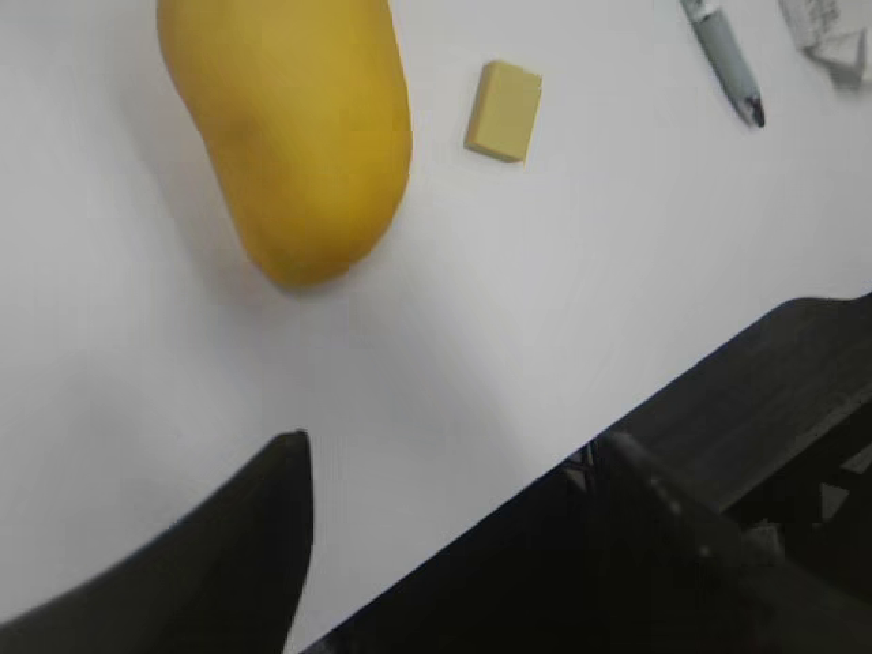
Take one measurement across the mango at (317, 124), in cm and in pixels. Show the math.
True size ~ 5.8 cm
Edges: (207, 149), (408, 105)
Size in the image = sqrt((408 - 207)**2 + (149 - 105)**2) = 206 px
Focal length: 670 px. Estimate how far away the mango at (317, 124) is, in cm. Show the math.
Depth = focal length * true size / size in the image = 670 * 5.8 / 206 = 18.9 cm
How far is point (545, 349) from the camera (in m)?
0.263
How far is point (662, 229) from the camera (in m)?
0.281
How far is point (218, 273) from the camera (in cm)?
21.6
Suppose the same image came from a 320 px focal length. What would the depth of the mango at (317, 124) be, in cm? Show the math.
Depth = focal length * true size / size in the image = 320 * 5.8 / 206 = 9.0 cm
